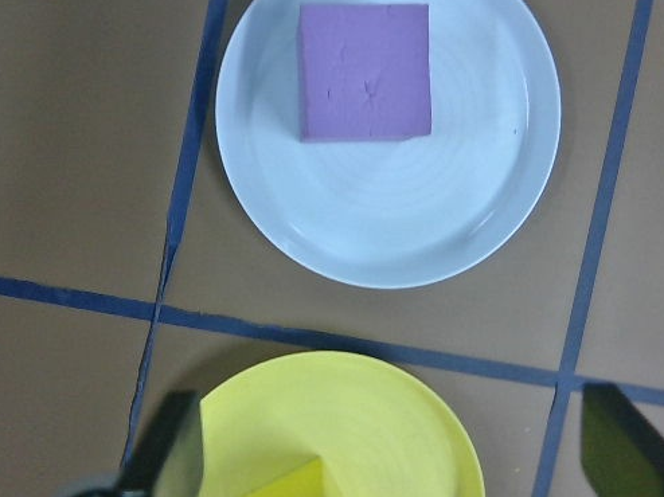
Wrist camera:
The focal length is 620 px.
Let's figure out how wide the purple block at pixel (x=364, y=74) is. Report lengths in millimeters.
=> It's about 60 millimeters across.
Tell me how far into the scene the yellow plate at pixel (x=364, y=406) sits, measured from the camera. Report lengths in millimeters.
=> Roughly 355 millimeters from the viewpoint.
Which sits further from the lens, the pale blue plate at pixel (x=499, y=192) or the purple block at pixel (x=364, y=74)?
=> The farther one is the pale blue plate.
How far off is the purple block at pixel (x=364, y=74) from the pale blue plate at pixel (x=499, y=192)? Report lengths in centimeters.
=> About 12.1 centimeters apart.
